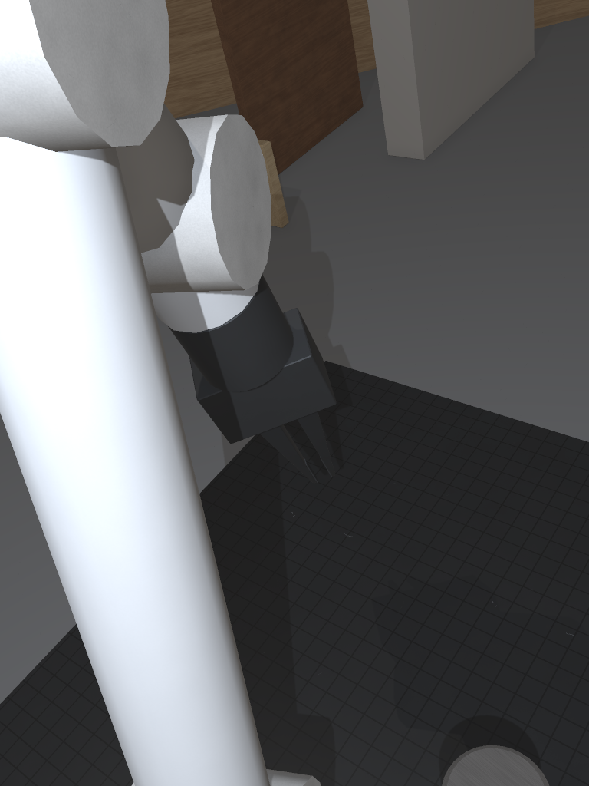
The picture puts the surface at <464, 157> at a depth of 288 centimetres.
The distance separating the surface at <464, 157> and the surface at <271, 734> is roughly 249 centimetres.
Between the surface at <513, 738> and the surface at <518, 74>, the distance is 312 centimetres.
